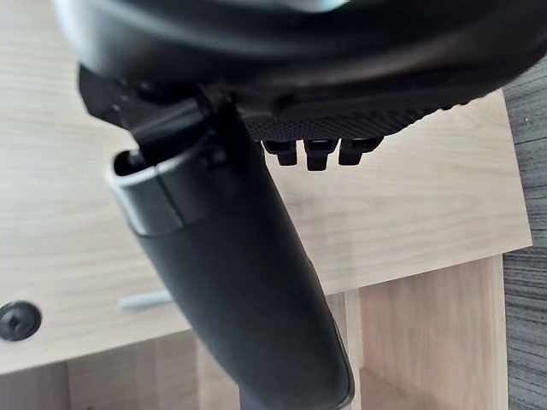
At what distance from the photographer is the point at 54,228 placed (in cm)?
18.9

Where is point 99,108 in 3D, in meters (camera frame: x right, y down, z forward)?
(-0.035, -0.020, 0.050)

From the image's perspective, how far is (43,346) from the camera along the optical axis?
18.4 centimetres

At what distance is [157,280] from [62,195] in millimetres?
96

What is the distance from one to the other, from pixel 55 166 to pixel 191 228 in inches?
8.10

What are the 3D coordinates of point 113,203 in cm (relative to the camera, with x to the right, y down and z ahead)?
(-13.2, -0.4, 20.8)

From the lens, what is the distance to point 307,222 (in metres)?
0.297

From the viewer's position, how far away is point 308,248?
29.7cm

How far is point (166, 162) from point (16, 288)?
0.219 meters

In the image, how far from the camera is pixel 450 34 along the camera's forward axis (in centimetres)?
4.4

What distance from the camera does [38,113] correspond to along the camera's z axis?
18.6 cm

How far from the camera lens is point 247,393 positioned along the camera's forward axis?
71 mm

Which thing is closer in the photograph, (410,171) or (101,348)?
(101,348)

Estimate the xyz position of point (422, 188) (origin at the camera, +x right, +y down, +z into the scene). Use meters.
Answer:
(0.221, -0.032, 0.400)

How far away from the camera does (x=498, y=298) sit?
1.874 feet

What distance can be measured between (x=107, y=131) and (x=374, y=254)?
0.326m

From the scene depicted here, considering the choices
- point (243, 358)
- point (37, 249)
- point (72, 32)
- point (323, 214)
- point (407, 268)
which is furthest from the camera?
point (407, 268)

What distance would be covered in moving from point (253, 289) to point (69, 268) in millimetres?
204

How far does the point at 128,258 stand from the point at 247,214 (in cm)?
20.0

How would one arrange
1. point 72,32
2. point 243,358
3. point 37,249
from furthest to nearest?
point 37,249 → point 243,358 → point 72,32

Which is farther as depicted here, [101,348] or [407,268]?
[407,268]

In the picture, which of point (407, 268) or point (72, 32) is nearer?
point (72, 32)

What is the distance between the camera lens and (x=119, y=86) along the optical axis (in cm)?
4.8
